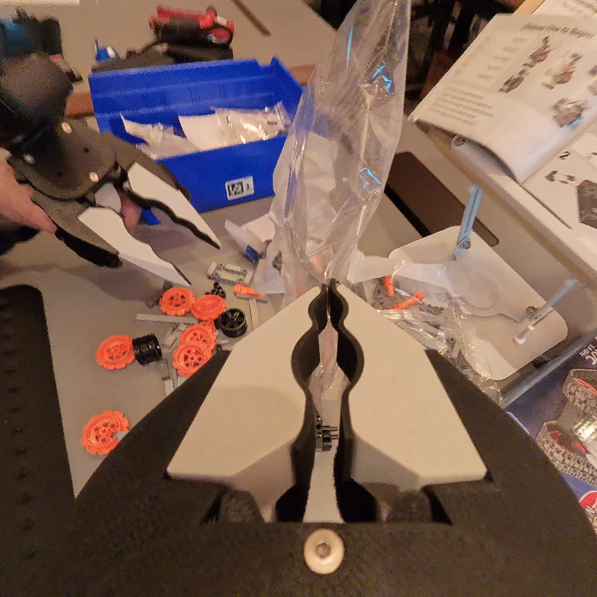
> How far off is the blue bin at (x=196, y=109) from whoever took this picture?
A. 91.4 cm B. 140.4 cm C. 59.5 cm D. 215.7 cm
C.
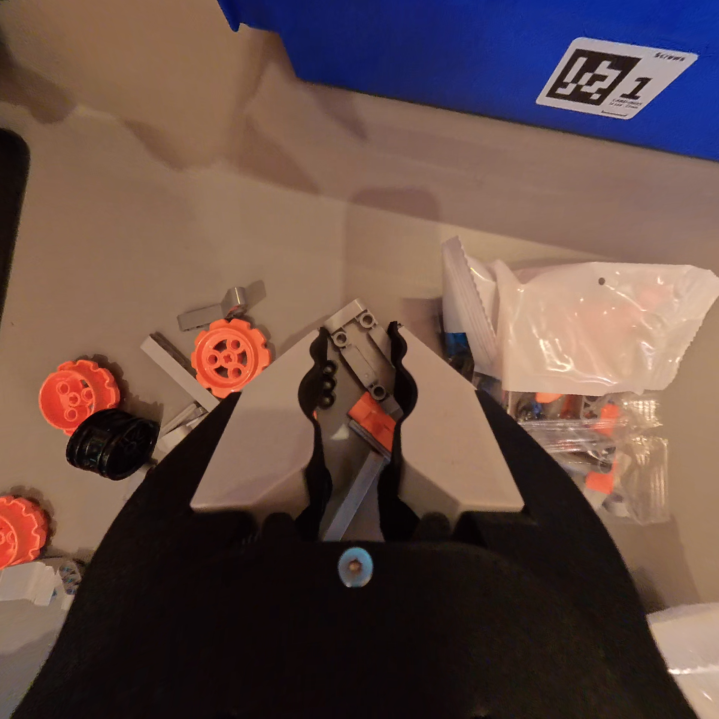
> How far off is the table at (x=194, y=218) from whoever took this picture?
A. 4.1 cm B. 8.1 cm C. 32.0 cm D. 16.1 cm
D.
